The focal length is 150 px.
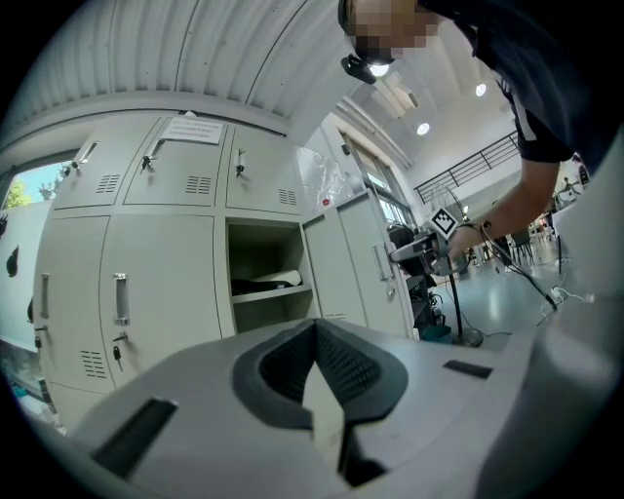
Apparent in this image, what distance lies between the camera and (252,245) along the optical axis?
2.051ft

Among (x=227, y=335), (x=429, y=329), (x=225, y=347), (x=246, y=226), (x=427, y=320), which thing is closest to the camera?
(x=225, y=347)

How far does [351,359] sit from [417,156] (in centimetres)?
702.6

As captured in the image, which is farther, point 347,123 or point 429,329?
point 347,123

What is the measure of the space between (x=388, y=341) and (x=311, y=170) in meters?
0.83

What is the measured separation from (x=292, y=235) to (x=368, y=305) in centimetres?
39.1

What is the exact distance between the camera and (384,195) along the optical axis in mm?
3224

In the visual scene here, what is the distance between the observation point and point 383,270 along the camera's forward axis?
0.34 m

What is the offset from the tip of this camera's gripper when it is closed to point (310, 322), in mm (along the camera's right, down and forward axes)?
(-9, 2, -8)

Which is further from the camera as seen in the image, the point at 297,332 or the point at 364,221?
the point at 364,221

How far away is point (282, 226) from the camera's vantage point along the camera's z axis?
19.59 inches

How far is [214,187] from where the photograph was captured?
36.6cm

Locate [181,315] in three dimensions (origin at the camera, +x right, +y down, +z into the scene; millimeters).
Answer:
(-276, 145, 234)

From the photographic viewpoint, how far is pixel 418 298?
1296 millimetres

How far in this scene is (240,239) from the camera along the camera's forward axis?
52.9 centimetres

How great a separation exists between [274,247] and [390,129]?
18.163 feet

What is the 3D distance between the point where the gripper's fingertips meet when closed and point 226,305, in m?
0.29

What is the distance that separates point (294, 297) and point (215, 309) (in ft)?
1.31

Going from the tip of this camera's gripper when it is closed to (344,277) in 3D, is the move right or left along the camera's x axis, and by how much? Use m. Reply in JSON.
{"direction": "right", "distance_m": 0.082}

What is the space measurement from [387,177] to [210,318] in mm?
5295

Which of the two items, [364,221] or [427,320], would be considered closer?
[364,221]

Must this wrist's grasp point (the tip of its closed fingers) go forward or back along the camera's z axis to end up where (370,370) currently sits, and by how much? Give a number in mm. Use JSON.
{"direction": "back", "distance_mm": 54}

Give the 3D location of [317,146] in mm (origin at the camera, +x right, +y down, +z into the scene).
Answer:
(63, -1301, 1684)

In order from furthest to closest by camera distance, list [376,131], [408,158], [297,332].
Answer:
[408,158] → [376,131] → [297,332]

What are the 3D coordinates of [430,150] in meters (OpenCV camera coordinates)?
(4.429, -3.636, 4.034)

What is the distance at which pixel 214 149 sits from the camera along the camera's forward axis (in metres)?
0.40

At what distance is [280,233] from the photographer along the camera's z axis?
1.828ft
